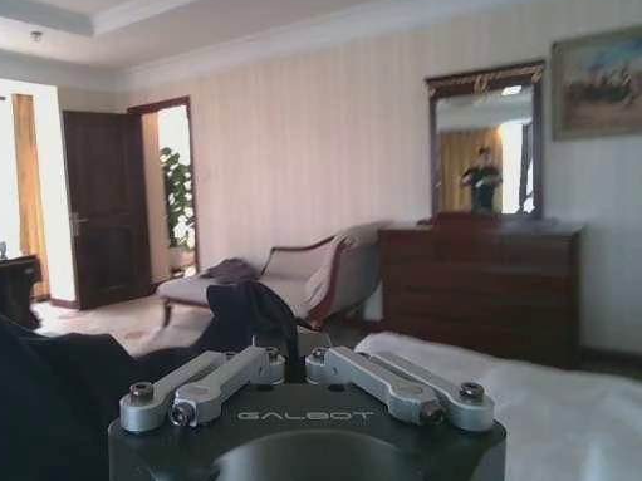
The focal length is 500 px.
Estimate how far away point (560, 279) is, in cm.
258.1
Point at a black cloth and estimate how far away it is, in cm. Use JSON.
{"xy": [484, 192], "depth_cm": 315.0}
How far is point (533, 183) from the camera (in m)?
2.968
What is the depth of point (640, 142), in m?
2.666
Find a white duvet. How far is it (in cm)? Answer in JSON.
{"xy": [589, 437], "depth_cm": 106.9}
